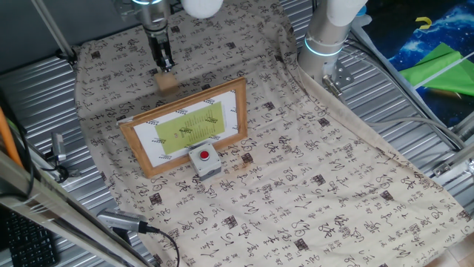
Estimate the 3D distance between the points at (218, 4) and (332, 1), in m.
0.310
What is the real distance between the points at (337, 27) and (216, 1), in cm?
39.1
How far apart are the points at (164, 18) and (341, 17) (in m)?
0.483
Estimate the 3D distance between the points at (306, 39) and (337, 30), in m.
0.125
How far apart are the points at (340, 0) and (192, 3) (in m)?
0.390
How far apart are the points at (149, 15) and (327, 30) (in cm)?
50.3
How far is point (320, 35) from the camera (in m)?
1.022
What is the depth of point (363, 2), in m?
0.912
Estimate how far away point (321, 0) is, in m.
0.951
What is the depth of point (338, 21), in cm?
95.9
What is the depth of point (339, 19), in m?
0.950
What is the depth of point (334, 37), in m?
1.013
